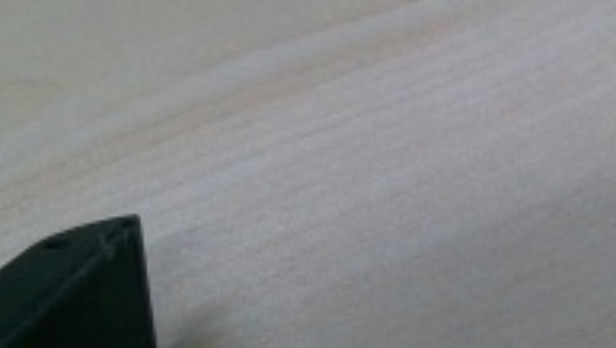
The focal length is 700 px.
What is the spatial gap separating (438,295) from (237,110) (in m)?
0.049

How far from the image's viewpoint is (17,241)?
122mm

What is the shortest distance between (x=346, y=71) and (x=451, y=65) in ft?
0.063

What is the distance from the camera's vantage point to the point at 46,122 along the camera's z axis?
132mm

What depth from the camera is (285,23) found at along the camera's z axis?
13.6 cm

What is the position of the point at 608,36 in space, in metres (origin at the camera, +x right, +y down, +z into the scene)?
(0.056, -0.026, 0.123)

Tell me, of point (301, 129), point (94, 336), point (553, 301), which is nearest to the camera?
point (94, 336)

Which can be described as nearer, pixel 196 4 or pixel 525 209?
pixel 525 209

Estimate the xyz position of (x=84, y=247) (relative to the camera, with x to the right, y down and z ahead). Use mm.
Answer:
(-25, 8, 83)

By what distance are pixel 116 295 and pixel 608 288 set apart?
2.77 inches

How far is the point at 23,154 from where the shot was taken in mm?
130

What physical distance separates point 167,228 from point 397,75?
48mm

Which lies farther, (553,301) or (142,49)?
(142,49)

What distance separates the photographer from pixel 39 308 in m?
0.073

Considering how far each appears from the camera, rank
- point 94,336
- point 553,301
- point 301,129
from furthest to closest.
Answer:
1. point 301,129
2. point 553,301
3. point 94,336

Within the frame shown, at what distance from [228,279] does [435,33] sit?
0.059 meters

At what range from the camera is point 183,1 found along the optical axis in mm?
142

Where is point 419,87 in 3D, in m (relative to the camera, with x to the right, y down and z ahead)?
(0.020, -0.015, 0.124)

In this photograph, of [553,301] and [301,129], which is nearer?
[553,301]

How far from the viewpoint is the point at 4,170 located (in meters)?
0.128

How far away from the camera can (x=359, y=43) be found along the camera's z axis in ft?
0.430

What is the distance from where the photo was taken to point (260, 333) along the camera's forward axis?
0.354 feet
